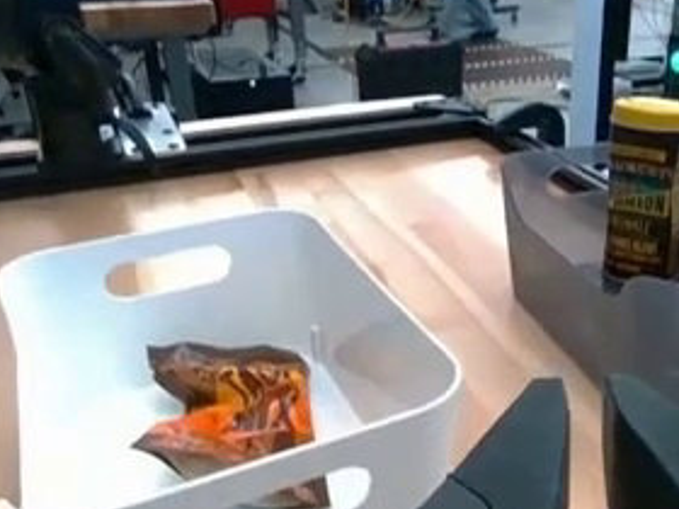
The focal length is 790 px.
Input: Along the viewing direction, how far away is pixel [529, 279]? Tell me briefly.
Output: Roughly 44.2 centimeters.
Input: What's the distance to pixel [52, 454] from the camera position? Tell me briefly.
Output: About 34.8 centimeters from the camera.
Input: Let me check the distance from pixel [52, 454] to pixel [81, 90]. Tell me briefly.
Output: Somewhere around 43.7 centimeters.
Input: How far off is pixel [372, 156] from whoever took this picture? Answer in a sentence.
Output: The camera is 77.4 centimeters from pixel [372, 156].
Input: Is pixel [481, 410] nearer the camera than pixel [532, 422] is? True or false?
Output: False.
